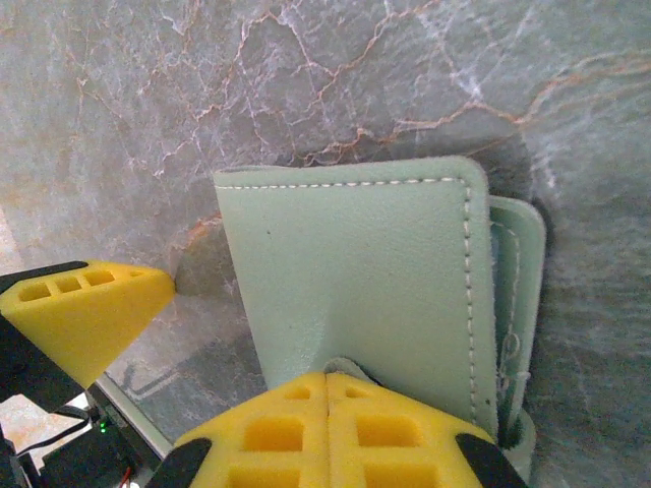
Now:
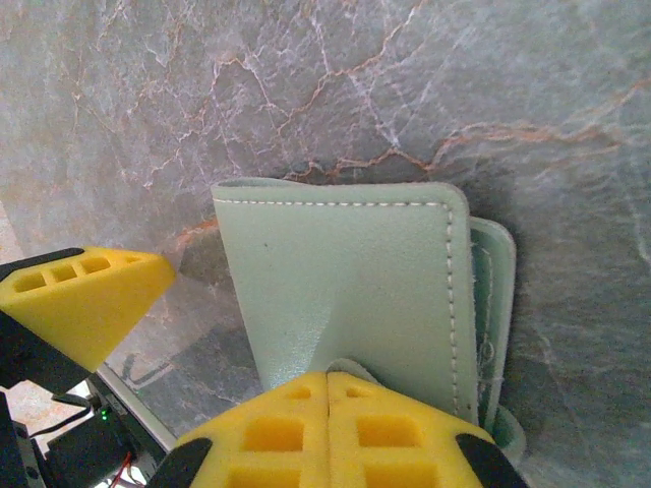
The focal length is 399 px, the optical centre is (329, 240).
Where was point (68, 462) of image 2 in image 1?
[64, 477]
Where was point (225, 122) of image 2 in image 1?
[253, 91]
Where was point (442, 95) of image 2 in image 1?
[549, 23]
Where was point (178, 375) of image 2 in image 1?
[185, 384]
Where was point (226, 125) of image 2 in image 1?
[254, 95]
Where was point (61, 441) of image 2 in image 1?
[57, 456]
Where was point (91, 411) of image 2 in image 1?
[89, 423]
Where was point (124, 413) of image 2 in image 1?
[124, 425]
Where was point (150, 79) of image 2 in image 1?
[165, 52]
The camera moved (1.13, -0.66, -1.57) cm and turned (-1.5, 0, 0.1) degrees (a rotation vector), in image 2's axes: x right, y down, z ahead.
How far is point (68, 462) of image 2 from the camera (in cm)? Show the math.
Same point in image 1: (64, 477)
Lens distortion: small
With the camera's turn undone = (64, 477) rotated by (1.5, 0, -0.1) degrees = (68, 464)
Shift in y = 464 - 462 = 2 px, too small to triangulate
Estimated depth ~ 36.3 cm
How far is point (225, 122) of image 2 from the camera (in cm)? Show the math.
Same point in image 1: (253, 91)
Lens distortion: small
With the camera's turn undone = (253, 91) rotated by (1.5, 0, -0.1) degrees = (252, 79)
Shift in y = 79 - 122 = -43 px
Pixels from centre = 79 - 240 = -161 px
Depth = (focal length * move down - pixels from centre * move ahead) / shift = (399 * (-0.66) - (-161) * (-1.57)) / (-43) = (-263.34 - 252.77) / (-43) = -516.11 / (-43) = 12.0 cm
